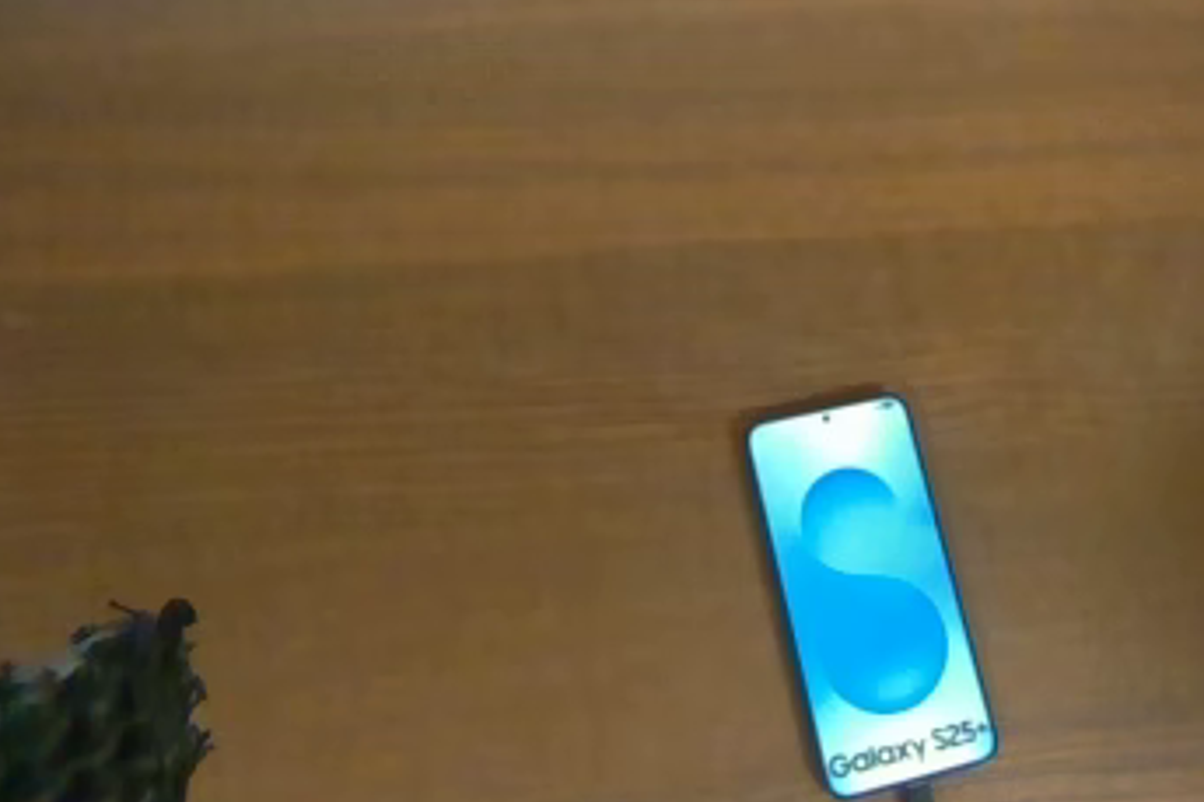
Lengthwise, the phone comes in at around 16 cm.
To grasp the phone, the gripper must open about 7 cm.
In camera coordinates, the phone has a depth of 49 cm.
